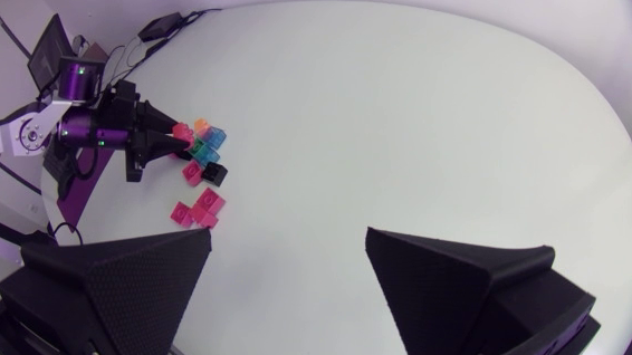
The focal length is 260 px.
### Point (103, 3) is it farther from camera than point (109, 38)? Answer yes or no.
No.

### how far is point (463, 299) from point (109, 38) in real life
2.110 meters.

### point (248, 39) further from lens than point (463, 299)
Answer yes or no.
Yes.

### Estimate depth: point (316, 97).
0.429 meters.

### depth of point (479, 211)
0.285 meters.

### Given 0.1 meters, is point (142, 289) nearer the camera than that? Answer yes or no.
Yes.

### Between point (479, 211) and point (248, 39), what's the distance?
0.641 meters.

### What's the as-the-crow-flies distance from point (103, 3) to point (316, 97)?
1.559 meters.

